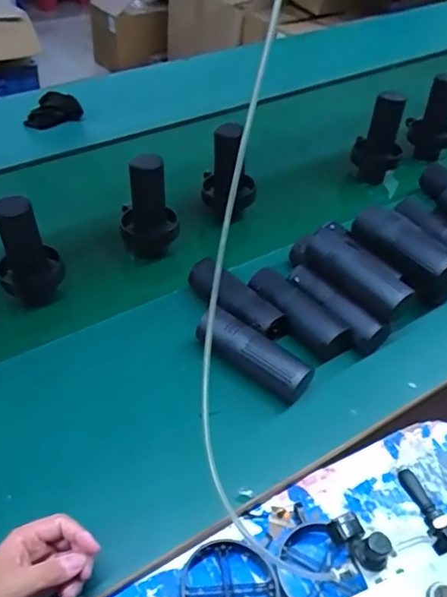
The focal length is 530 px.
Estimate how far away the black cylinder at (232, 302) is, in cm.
76.9
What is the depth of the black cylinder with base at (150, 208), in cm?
85.2
